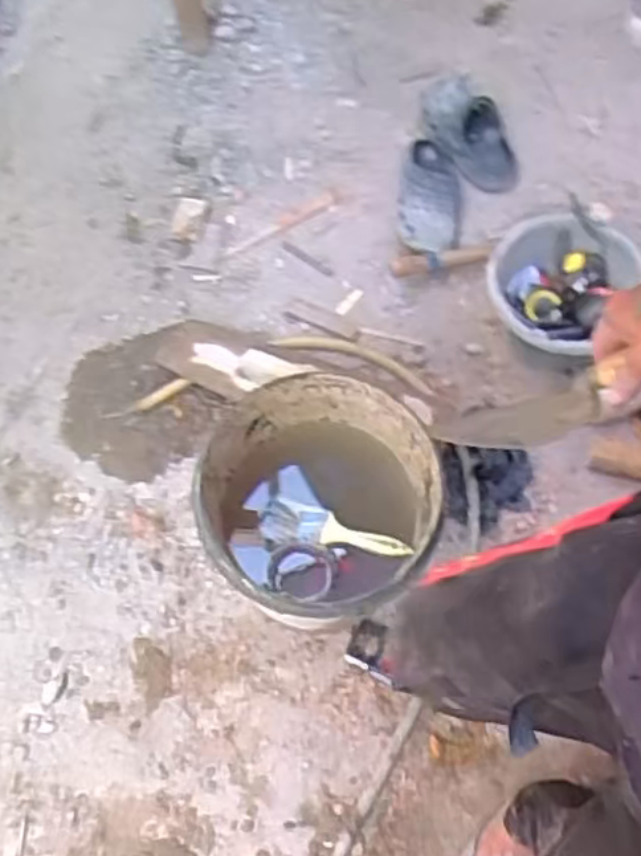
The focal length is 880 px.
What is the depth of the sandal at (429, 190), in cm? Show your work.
Edge pixels: (431, 140), (417, 254)
Actual size ≈ 21.0 cm
Size in pixels = sqrt((431 - 417)^2 + (254 - 140)^2) = 115 px
Depth = focal length * actual size / size in pixels = 880 * 21.0 / 115 = 160.7 cm
